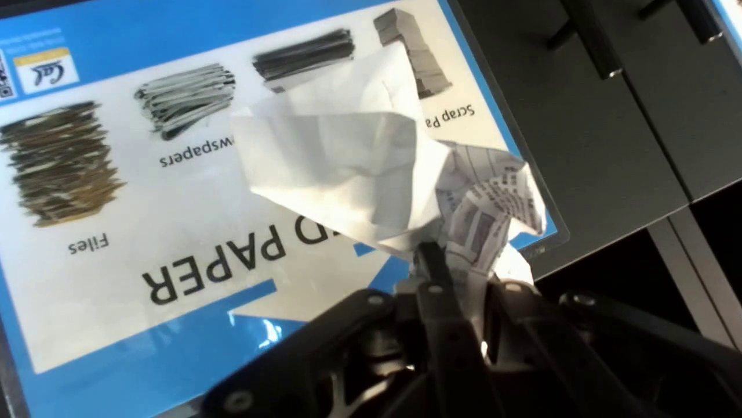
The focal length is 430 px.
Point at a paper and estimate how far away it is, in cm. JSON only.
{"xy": [341, 155], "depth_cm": 15.3}
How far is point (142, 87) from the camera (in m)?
0.229
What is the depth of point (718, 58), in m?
0.306
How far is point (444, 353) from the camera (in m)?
0.091
